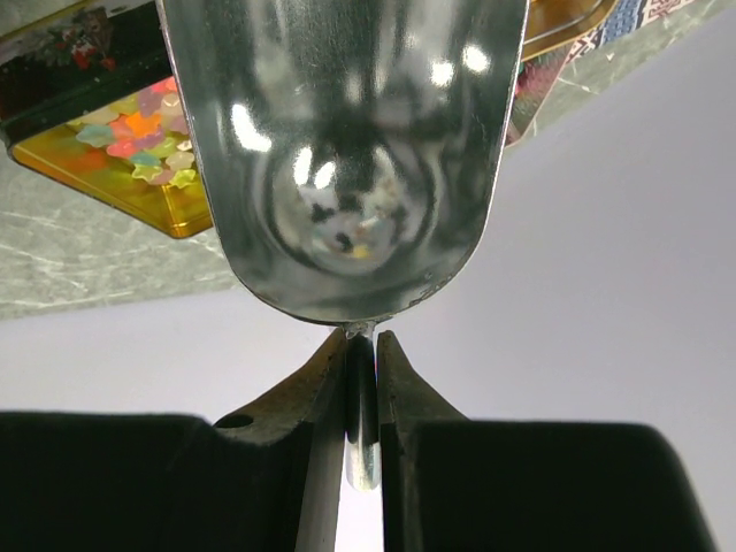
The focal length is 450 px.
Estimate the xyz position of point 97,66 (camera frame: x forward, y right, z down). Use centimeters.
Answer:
(20.5, -12.8, -9.5)

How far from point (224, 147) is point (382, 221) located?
35 millimetres

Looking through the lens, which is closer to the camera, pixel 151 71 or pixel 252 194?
pixel 252 194

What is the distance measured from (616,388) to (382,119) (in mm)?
656

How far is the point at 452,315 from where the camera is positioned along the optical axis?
772mm

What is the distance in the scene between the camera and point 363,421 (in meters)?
0.109

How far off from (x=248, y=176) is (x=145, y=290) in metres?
0.569

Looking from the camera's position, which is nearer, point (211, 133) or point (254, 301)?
point (211, 133)

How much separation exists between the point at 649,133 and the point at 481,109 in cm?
61.1

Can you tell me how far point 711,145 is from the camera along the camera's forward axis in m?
0.541

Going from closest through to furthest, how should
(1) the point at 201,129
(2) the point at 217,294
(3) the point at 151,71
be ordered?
(1) the point at 201,129 → (3) the point at 151,71 → (2) the point at 217,294

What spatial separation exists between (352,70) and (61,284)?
0.514m

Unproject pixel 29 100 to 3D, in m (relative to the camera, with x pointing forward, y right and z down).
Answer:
(0.204, -0.159, -0.079)

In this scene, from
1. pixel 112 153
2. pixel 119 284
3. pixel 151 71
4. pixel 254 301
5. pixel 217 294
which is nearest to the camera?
pixel 151 71

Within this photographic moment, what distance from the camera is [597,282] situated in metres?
0.632

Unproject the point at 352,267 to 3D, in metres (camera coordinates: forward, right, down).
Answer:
(0.103, -0.006, -0.002)

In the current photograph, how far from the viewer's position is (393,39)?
0.079 metres

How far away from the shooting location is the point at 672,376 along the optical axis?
22.92 inches

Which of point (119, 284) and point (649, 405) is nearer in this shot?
point (119, 284)

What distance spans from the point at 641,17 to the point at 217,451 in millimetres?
548

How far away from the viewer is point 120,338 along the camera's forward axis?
62.4 cm

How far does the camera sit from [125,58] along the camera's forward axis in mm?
203

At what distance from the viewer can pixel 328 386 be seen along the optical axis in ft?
0.302
